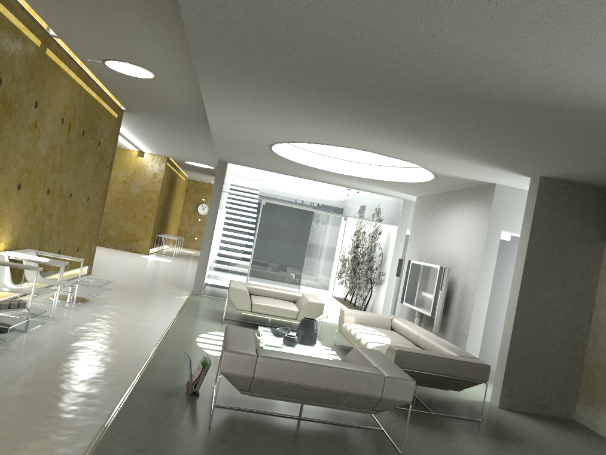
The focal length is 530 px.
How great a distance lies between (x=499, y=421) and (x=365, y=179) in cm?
484

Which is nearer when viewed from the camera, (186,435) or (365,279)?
(186,435)

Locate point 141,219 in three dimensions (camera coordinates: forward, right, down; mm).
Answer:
(17367, -5286, -265)

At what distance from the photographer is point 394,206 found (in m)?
11.1

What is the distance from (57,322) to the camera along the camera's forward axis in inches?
240

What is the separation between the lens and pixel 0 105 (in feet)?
18.0

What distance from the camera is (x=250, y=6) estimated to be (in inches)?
118

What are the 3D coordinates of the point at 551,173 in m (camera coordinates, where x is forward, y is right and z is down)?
(5.88, 2.76, -0.59)

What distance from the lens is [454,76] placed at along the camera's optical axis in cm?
348

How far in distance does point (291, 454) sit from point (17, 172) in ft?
15.4

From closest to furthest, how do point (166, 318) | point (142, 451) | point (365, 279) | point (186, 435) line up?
point (142, 451) → point (186, 435) → point (166, 318) → point (365, 279)

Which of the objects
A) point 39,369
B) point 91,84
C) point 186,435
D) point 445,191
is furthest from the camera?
point 445,191

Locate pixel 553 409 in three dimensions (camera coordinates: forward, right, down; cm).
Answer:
(615, 291, 211)

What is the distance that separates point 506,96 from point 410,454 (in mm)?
2743

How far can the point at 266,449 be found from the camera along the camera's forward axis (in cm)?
366

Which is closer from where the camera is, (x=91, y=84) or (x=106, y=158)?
(x=91, y=84)

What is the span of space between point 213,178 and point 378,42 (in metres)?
19.7

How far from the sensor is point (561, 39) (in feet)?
8.78

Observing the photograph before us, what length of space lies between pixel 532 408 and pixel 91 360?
15.9 feet

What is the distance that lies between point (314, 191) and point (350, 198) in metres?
0.76

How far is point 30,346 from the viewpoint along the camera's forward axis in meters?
4.96

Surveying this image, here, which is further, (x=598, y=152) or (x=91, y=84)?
(x=91, y=84)

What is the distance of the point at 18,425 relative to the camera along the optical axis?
3.29 m
